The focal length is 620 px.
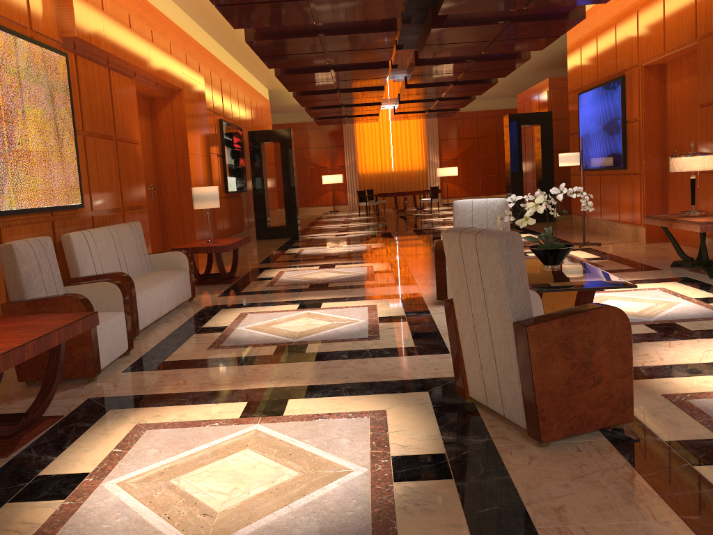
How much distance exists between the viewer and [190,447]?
2.97 m

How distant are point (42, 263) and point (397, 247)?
7200 millimetres

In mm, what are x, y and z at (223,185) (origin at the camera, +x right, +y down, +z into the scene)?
(-2599, -1119, 12087)

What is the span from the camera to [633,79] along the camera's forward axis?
30.5ft

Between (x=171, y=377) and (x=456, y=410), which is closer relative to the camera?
(x=456, y=410)

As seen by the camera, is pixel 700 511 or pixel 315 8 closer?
pixel 700 511

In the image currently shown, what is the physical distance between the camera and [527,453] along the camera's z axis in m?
2.69

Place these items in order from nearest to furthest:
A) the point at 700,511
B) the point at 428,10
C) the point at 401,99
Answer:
the point at 700,511
the point at 428,10
the point at 401,99

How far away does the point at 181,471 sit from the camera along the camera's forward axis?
2726 mm

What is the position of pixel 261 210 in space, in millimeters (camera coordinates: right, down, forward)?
(-2190, -739, 14219)

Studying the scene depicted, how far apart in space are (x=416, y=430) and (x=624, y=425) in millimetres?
962

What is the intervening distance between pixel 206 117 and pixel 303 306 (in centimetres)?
547

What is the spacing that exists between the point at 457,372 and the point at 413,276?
4391 mm

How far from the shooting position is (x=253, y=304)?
6.48 meters

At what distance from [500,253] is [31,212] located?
13.2ft

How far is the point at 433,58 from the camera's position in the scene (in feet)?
37.6

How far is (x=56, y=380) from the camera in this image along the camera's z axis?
3.53m

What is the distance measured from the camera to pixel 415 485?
247cm

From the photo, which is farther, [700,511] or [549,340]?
[549,340]

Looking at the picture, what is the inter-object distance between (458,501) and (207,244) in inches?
238

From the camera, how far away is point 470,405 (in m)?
3.28

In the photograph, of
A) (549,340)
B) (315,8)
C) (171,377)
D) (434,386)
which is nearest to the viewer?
(549,340)

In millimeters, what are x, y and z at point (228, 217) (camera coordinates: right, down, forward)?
(-2556, -499, 12274)
